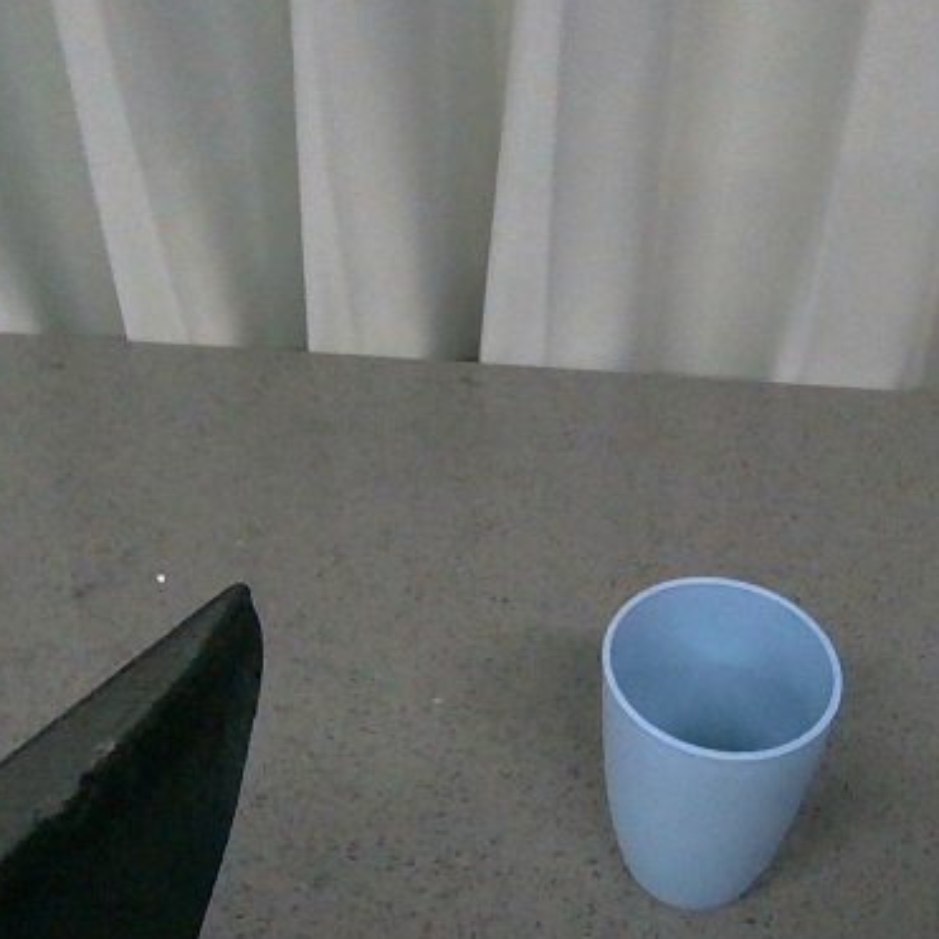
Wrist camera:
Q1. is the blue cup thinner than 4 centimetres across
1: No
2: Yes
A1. 1: No

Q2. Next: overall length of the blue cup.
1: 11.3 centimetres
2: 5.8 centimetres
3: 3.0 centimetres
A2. 1: 11.3 centimetres

